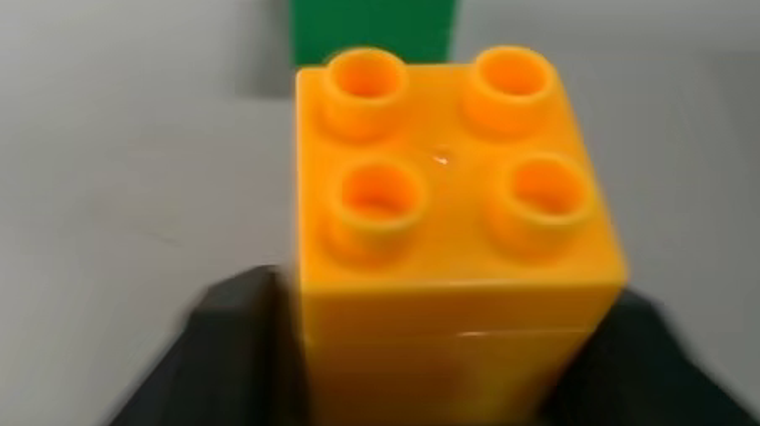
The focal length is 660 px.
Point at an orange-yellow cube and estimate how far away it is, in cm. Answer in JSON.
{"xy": [452, 235], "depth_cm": 6.9}
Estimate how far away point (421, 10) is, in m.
0.118
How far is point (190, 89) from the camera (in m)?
0.121
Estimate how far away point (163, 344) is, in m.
0.089
